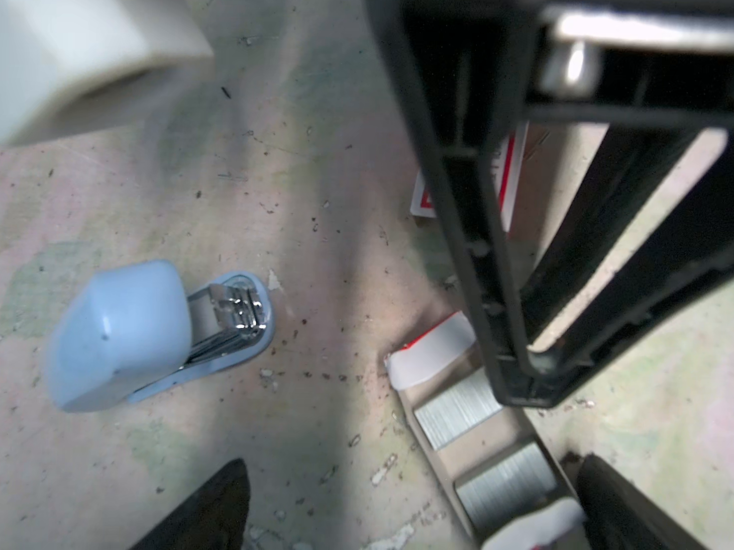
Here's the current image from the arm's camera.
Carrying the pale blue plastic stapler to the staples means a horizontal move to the right in the frame.
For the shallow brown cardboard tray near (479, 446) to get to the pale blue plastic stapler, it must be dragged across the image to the left.
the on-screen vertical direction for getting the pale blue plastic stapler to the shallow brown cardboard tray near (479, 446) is down
